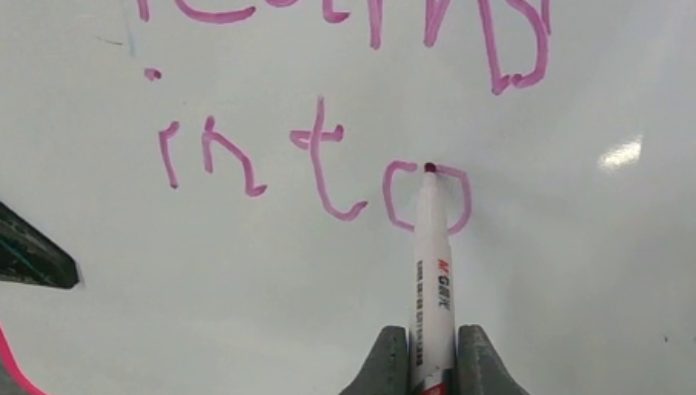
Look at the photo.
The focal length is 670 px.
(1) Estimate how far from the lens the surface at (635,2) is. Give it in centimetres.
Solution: 15.1
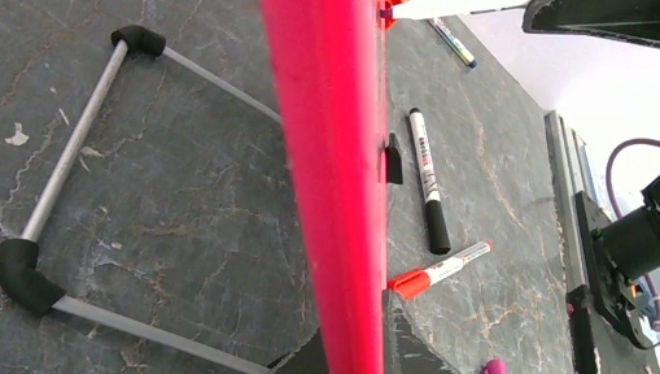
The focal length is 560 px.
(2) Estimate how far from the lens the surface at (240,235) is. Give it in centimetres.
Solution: 25.8
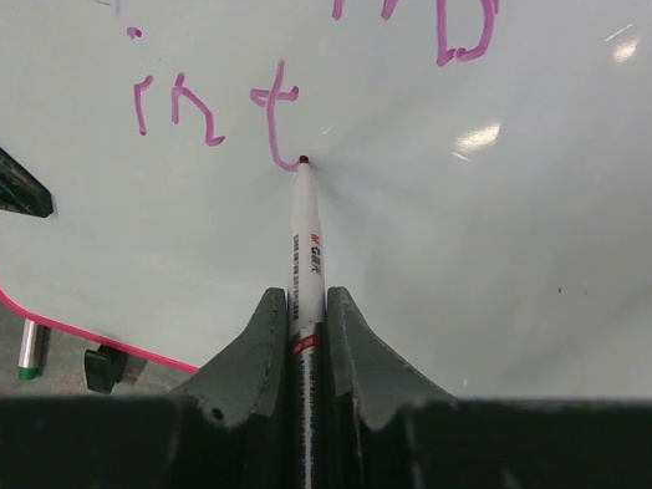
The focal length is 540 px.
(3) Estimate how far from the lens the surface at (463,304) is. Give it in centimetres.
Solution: 21.6
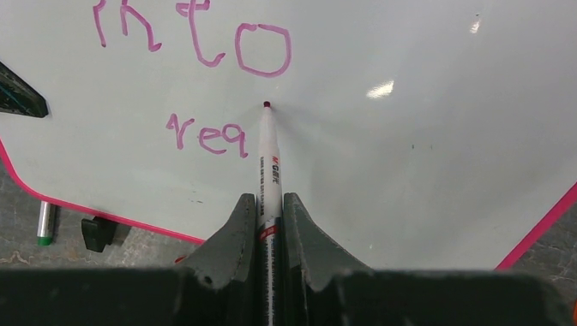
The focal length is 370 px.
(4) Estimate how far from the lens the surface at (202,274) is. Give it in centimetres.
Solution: 7.2
